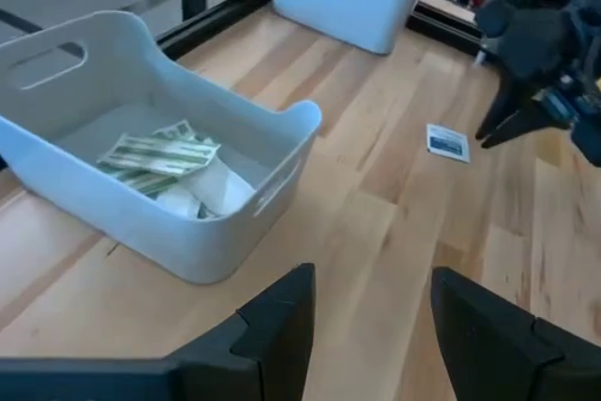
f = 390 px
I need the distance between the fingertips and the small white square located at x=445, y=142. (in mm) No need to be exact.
360 mm.
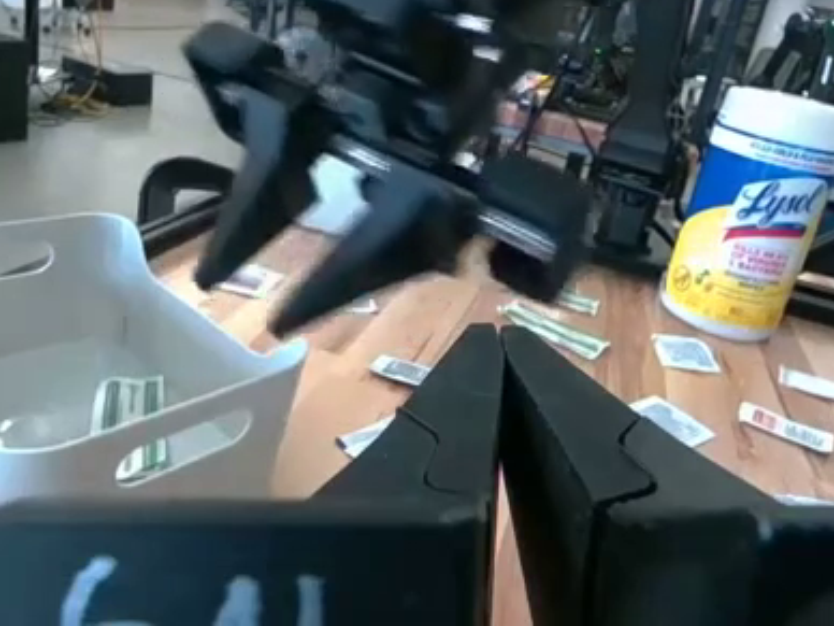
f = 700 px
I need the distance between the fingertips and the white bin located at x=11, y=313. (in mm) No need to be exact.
395 mm.
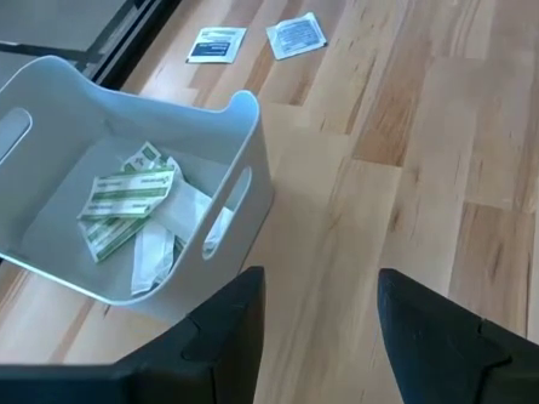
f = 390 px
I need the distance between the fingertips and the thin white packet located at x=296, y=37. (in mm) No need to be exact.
326 mm.
